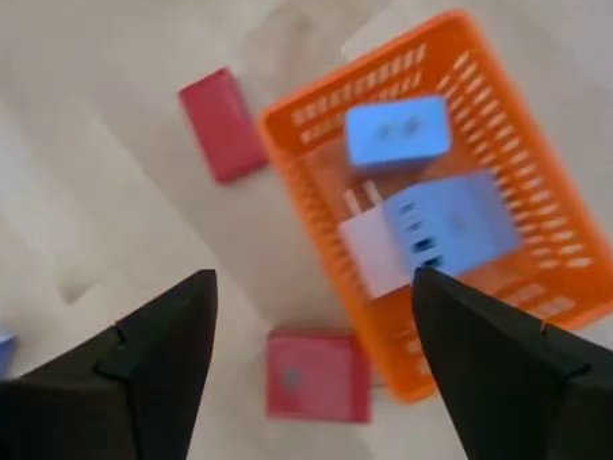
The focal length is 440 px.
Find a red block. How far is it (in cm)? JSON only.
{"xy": [315, 376], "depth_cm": 22.8}
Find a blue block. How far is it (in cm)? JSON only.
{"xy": [397, 133], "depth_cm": 20.1}
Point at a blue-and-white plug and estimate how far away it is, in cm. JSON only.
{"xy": [429, 237], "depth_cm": 20.8}
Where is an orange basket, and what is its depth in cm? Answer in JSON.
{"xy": [472, 125], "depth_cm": 23.4}
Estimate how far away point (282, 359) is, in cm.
23.2
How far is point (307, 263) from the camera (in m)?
0.259
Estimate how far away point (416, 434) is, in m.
0.242
